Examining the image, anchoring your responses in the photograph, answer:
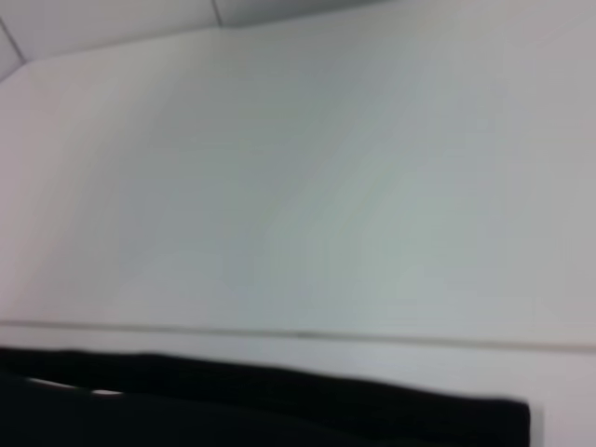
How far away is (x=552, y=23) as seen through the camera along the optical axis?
0.620m

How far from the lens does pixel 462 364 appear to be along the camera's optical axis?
0.327m

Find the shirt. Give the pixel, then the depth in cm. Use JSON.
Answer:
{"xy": [279, 405], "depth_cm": 33.2}

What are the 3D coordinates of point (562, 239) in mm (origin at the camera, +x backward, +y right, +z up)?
(-382, 173, -10)

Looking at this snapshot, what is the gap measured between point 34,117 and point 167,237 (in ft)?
1.455

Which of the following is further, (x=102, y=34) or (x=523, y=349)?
(x=102, y=34)

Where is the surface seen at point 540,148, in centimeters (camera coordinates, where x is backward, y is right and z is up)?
(-46.3, 19.3, 6.3)

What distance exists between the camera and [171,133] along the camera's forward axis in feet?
2.179

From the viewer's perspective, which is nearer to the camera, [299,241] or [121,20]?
[299,241]

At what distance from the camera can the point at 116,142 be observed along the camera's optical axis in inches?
26.94

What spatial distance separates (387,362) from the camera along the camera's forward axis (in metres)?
0.341

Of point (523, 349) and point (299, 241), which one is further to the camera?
point (299, 241)

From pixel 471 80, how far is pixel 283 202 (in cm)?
23.9

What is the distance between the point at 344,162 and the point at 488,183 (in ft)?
0.444

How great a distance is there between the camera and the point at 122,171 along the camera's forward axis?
2.036 ft

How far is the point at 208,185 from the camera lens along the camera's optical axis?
1.814 ft

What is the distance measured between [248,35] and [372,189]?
18.18 inches

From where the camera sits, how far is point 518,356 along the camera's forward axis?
1.059 ft
